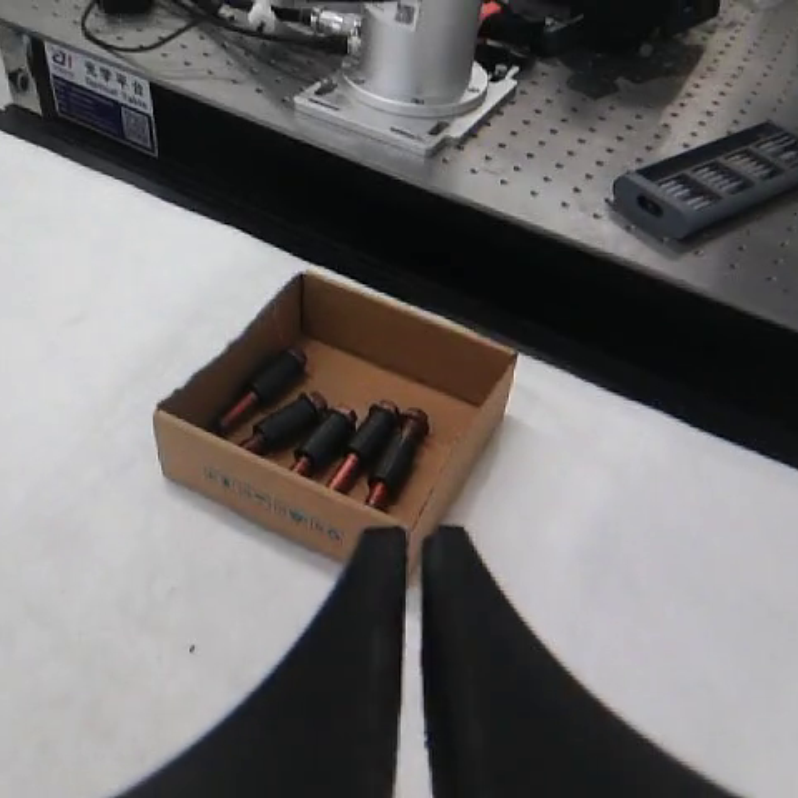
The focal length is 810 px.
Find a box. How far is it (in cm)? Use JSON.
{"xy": [253, 484], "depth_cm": 41.1}
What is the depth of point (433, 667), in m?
0.10
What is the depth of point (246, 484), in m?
0.41
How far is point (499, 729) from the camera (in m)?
0.07
